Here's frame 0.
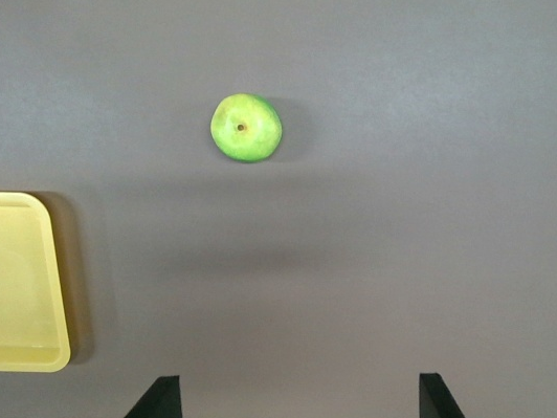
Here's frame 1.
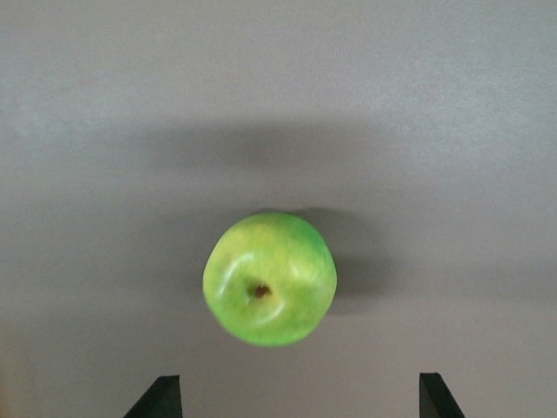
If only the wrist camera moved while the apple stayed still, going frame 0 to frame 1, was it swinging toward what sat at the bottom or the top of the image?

the top

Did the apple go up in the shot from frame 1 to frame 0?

yes

